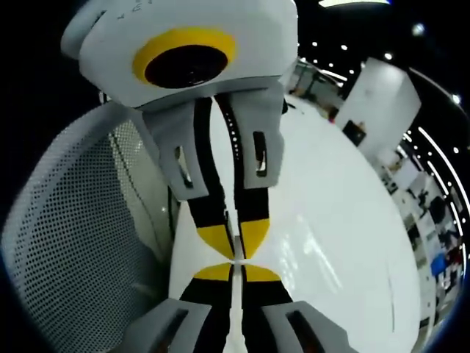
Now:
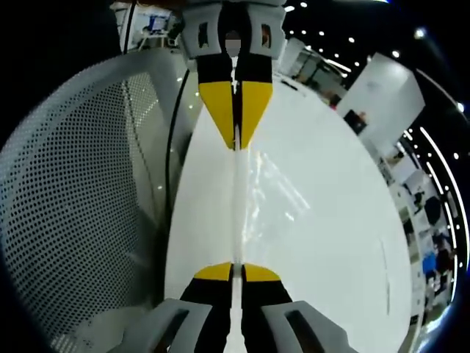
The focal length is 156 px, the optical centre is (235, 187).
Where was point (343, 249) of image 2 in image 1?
[344, 279]
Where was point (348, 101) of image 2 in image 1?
[346, 111]
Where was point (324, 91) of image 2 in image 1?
[322, 103]
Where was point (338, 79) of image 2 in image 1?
[334, 89]
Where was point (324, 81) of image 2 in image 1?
[321, 92]
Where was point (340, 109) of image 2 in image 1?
[338, 121]
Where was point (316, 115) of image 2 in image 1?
[316, 134]
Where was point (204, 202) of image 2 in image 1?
[202, 252]
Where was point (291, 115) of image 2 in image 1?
[290, 138]
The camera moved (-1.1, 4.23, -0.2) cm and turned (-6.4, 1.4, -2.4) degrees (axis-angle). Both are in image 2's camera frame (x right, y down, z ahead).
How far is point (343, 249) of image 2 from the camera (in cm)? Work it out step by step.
Match in image 1: (344, 279)
Lens distortion: too large to triangulate
Depth ≈ 23.5 cm
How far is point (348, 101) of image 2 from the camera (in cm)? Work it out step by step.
Match in image 1: (346, 111)
Lens distortion: too large to triangulate
Depth ≈ 217.1 cm
